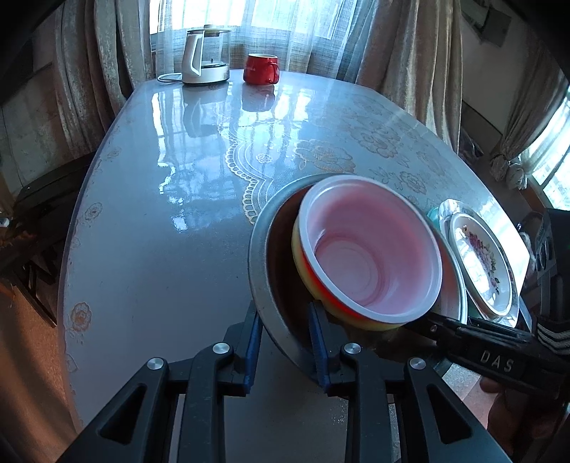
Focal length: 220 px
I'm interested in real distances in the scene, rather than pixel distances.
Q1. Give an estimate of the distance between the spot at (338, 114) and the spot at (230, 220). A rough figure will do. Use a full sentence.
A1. The distance separating the spot at (338, 114) and the spot at (230, 220) is roughly 16 inches.

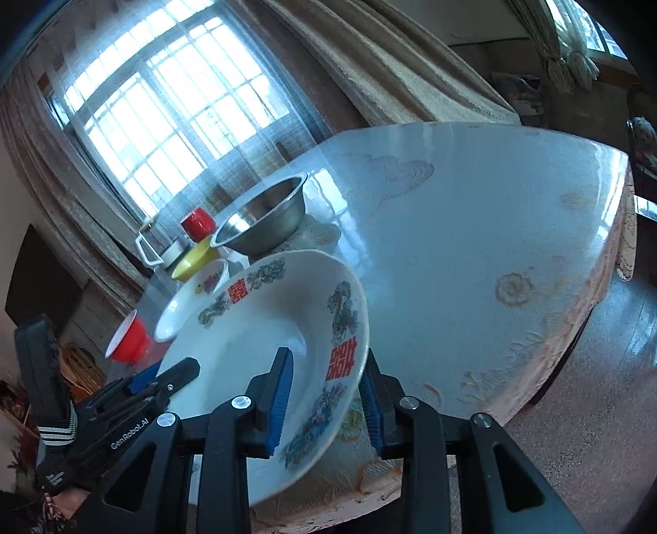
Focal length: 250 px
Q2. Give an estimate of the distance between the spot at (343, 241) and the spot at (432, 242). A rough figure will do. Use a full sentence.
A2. The distance separating the spot at (343, 241) and the spot at (432, 242) is roughly 4 inches.

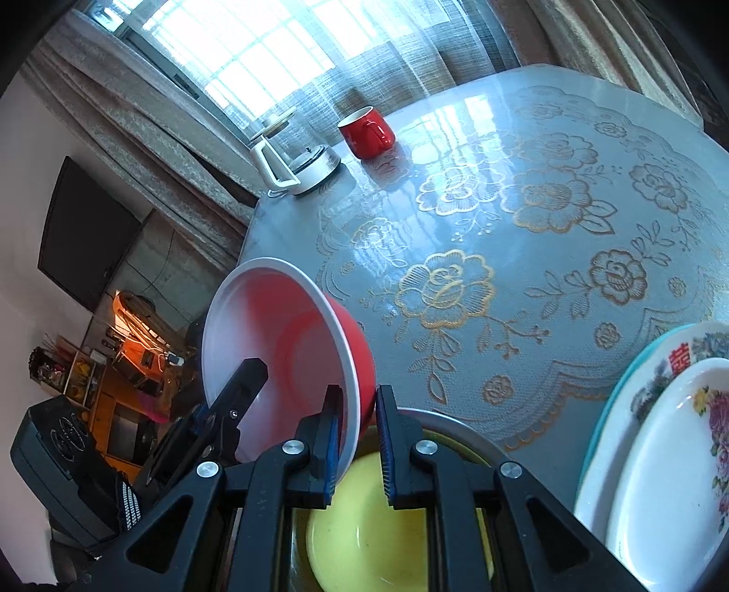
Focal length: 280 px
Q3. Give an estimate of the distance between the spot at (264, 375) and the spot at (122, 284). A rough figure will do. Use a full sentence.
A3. The distance separating the spot at (264, 375) and the spot at (122, 284) is roughly 67 inches.

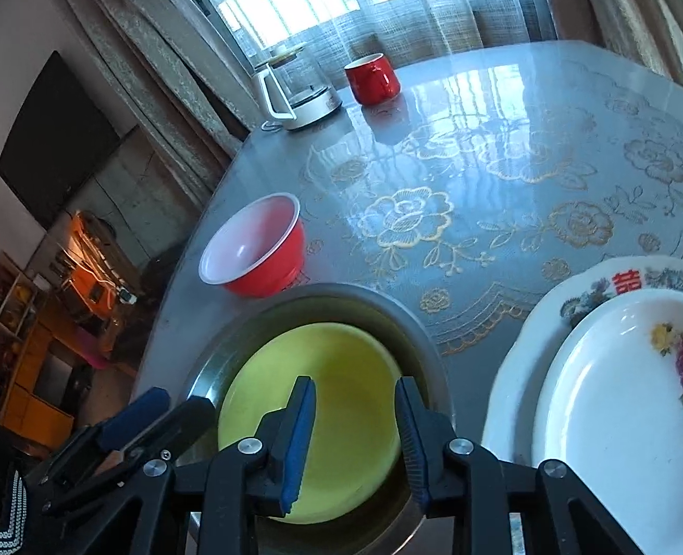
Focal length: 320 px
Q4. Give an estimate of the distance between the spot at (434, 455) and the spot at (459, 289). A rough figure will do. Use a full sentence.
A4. The distance separating the spot at (434, 455) and the spot at (459, 289) is roughly 6 inches.

